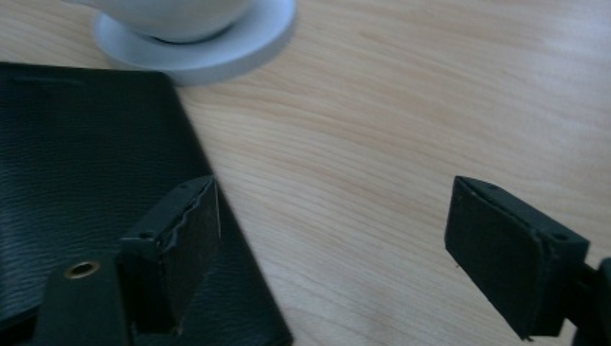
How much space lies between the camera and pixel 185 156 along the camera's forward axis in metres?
0.17

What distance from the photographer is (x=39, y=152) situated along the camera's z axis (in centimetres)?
14.8

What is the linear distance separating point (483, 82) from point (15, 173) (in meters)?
0.28

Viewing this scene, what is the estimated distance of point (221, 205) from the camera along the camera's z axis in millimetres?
165

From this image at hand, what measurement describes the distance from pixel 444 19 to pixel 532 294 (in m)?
0.28

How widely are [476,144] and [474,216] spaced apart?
132 millimetres

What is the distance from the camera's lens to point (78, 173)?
147 mm

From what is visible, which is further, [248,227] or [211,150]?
[211,150]

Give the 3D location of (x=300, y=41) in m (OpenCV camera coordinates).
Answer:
(-0.004, -0.110, 0.261)

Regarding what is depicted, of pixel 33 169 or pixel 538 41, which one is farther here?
pixel 538 41

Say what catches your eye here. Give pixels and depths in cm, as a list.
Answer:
- case (87,157): 15.4 cm

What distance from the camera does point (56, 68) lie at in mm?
186

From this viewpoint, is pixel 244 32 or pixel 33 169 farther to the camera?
pixel 244 32

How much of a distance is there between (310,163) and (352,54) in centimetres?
11.4

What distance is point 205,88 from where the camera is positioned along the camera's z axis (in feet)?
0.75

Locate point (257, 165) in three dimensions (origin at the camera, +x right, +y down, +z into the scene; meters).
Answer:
(-0.029, -0.005, 0.189)

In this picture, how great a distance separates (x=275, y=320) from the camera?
0.428 ft

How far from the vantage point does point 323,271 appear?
152mm
